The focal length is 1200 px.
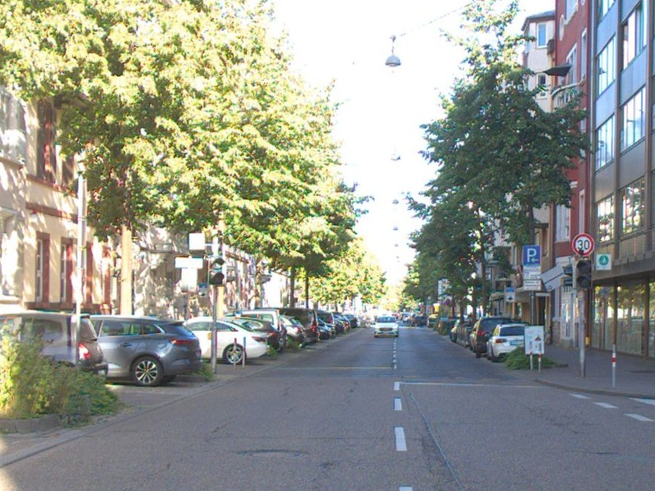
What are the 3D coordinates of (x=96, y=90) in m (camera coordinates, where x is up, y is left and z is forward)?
(3.27, 5.09, 27.37)

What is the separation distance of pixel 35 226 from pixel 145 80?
13381 millimetres

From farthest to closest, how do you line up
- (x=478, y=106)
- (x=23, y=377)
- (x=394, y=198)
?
(x=394, y=198) → (x=478, y=106) → (x=23, y=377)

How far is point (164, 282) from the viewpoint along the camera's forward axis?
5851 cm

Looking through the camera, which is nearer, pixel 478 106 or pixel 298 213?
pixel 478 106

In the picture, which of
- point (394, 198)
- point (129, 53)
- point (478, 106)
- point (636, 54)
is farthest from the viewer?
point (394, 198)

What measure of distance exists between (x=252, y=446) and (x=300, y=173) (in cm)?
3164

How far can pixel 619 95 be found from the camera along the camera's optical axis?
1856 inches

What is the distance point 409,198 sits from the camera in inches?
2513

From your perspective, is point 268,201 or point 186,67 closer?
point 186,67

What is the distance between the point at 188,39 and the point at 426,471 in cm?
1600

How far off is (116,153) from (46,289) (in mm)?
9422

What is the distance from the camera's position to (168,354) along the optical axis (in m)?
26.0

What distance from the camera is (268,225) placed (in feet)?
149

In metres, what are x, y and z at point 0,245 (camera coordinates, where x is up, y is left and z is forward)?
(-0.02, 9.09, 34.45)

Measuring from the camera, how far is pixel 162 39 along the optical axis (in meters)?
27.7

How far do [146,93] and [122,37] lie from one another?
159 cm

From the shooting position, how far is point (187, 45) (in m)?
28.8

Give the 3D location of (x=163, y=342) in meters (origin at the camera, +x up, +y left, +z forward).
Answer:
(-1.99, 3.50, 26.05)

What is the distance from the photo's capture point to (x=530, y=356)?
3803 centimetres

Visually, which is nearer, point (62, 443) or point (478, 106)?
point (62, 443)

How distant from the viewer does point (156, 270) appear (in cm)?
5630

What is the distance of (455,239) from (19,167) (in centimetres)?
3084
